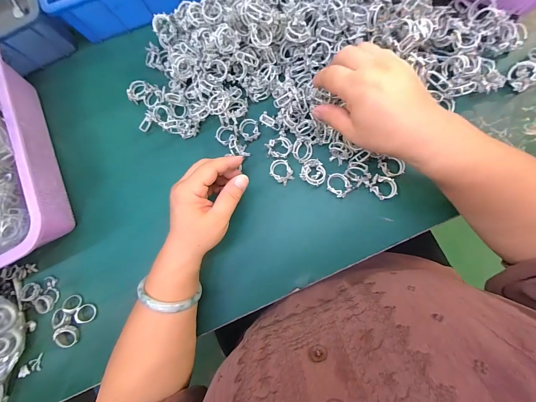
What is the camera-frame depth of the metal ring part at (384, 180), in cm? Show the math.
Opposite edges: (369, 187), (397, 187)
Actual size across the view ≈ 3.3 cm
Size in the image = 397 - 369 = 28 px
Focal length ≈ 250 px
Depth = focal length · actual size / size in the image = 250 · 3.3 / 28 = 29.5 cm
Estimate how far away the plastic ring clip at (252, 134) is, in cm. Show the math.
Opposite edges: (249, 118), (249, 141)
Actual size across the view ≈ 3.1 cm
Size in the image = 141 - 118 = 23 px
Depth = focal length · actual size / size in the image = 250 · 3.1 / 23 = 33.7 cm
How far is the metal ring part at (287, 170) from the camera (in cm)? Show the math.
Opposite edges: (283, 159), (283, 185)
Actual size across the view ≈ 3.2 cm
Size in the image = 185 - 159 = 26 px
Depth = focal length · actual size / size in the image = 250 · 3.2 / 26 = 30.8 cm
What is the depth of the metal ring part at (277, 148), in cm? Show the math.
Opposite edges: (265, 145), (292, 145)
Actual size across the view ≈ 3.4 cm
Size in the image = 292 - 265 = 27 px
Depth = focal length · actual size / size in the image = 250 · 3.4 / 27 = 31.5 cm
